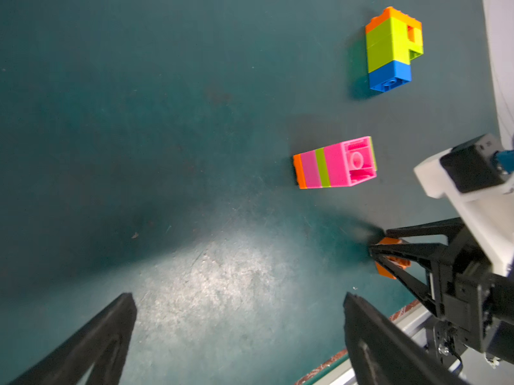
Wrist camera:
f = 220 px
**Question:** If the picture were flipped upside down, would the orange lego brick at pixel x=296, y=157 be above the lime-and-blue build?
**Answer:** yes

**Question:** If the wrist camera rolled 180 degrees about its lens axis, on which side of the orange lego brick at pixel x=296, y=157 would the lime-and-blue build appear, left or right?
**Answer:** left

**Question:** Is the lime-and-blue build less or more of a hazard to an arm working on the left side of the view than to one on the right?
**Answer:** less

